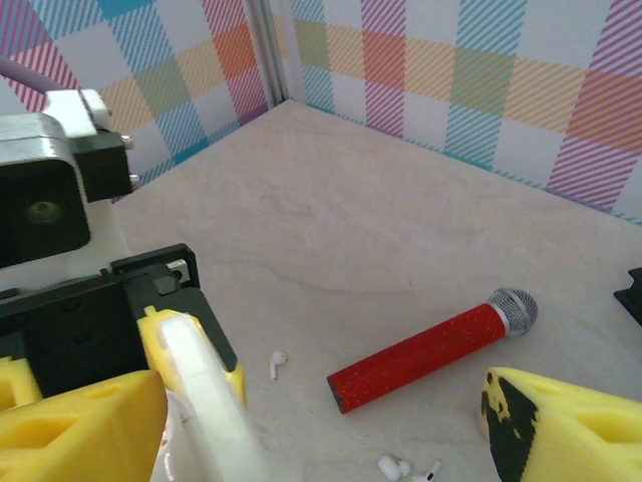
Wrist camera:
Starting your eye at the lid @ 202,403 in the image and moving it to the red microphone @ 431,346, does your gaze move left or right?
right
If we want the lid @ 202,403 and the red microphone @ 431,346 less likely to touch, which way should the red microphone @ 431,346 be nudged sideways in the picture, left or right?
right
